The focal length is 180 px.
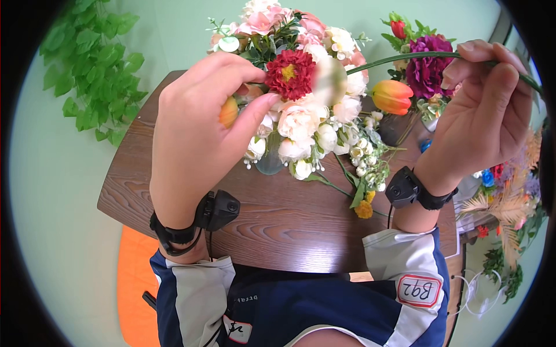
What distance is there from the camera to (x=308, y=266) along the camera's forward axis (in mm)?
321

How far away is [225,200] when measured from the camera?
0.586 feet

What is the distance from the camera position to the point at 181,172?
0.095 metres

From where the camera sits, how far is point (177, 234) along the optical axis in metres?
0.143

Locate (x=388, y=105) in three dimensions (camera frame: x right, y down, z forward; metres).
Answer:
(0.113, -0.070, 0.157)

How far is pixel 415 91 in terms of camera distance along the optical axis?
23.6 cm

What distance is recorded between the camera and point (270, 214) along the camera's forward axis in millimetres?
358

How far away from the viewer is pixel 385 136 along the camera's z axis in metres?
0.476

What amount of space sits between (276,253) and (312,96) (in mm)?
292

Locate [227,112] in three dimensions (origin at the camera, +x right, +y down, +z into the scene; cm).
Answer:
(-4.4, -4.6, 12.9)

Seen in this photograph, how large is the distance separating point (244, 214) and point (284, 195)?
9.4 cm

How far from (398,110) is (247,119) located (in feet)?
0.534

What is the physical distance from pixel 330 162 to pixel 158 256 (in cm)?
41.7

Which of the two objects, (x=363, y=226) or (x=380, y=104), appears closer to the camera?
(x=380, y=104)

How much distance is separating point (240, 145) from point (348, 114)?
4.54 inches

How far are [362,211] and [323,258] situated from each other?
0.426ft

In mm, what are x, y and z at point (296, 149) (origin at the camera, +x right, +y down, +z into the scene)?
(12, -20, 157)

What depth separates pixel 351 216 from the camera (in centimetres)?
37.7

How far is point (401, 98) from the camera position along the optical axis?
14.4 cm
